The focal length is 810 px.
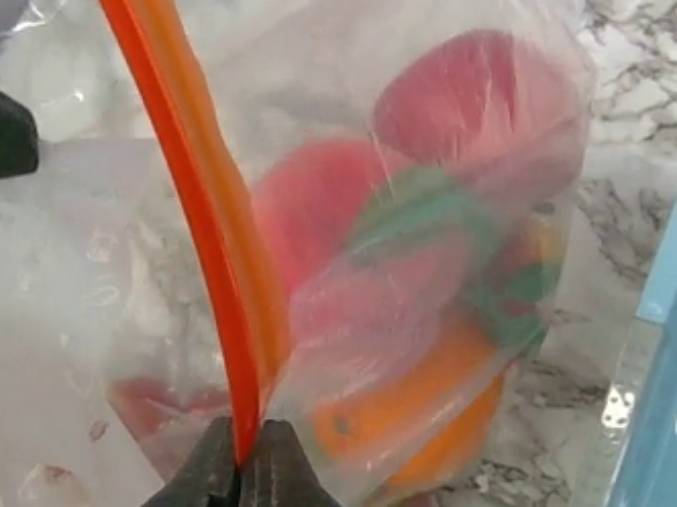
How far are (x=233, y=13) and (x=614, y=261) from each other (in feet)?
0.891

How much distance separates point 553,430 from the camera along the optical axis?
0.368m

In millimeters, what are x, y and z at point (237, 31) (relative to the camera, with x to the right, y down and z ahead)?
(-62, -133, 495)

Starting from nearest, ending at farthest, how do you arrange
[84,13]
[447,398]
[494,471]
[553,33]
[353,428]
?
[353,428] → [447,398] → [494,471] → [553,33] → [84,13]

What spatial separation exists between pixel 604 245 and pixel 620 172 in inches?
1.40

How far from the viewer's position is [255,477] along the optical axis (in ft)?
0.352

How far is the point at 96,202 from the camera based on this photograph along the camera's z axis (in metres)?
0.209

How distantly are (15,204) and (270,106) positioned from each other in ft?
0.911

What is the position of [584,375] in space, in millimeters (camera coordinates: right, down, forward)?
(112, 56, 369)

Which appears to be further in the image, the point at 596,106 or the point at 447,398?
the point at 596,106

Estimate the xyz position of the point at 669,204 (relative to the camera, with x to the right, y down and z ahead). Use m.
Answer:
(0.149, -0.021, 0.374)

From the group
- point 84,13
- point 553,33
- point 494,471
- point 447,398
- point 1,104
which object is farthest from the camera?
point 84,13

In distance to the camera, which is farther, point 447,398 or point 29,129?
point 447,398

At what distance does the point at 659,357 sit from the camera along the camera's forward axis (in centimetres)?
29.4

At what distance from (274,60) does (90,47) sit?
0.151 metres

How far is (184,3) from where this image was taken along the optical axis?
518 millimetres

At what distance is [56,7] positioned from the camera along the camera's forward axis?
573mm

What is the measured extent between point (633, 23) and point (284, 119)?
184 millimetres

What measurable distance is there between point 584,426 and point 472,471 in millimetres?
55

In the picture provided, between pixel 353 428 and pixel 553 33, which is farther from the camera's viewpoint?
pixel 553 33

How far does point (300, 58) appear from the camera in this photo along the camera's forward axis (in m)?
0.471

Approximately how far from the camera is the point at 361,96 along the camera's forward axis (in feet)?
1.467

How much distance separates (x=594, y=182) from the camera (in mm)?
391
